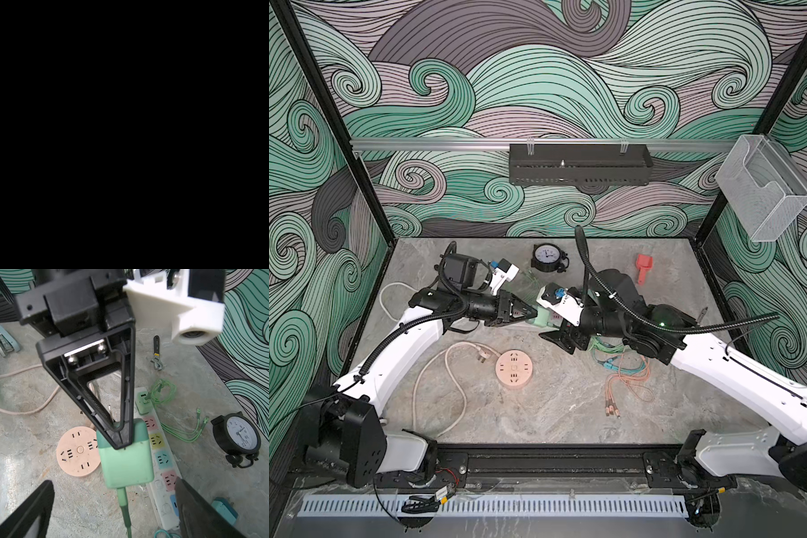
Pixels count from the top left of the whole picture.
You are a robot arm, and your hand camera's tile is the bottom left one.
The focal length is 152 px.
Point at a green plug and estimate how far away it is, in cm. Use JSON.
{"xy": [125, 462], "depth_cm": 11.7}
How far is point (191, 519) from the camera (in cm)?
7.6
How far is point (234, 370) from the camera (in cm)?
52.1
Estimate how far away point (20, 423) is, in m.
0.364
